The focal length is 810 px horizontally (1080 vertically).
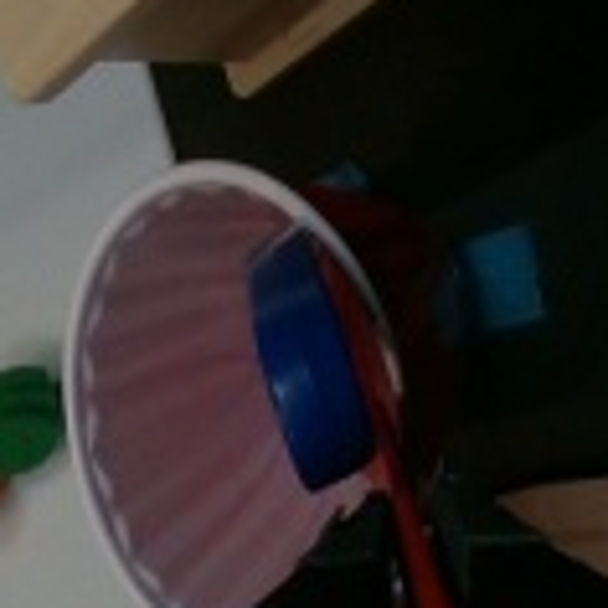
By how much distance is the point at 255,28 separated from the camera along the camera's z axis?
26.4cm

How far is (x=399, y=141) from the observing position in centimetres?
28.3

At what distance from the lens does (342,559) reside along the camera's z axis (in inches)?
4.34

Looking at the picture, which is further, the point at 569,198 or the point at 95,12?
the point at 569,198

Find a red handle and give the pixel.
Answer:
[430,600]

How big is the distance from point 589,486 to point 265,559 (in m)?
0.106

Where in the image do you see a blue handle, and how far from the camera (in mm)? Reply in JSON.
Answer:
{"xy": [311, 373], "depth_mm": 129}

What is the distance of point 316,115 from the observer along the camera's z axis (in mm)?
298

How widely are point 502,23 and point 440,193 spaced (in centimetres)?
4.5

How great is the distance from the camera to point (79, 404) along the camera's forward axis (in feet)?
0.711

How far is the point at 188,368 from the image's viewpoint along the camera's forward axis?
24.5 cm

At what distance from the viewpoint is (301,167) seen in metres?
0.303

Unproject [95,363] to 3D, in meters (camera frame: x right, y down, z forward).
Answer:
(-0.054, 0.012, 0.217)

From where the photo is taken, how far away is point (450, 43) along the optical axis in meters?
0.271

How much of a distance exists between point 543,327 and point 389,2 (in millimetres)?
97

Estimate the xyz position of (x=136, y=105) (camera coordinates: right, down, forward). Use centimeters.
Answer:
(-6.4, -5.7, 33.0)

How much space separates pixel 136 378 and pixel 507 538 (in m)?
0.140

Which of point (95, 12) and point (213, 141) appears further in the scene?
point (213, 141)

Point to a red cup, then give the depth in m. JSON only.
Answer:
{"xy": [203, 419], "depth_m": 0.251}

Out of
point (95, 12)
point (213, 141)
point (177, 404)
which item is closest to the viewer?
point (95, 12)
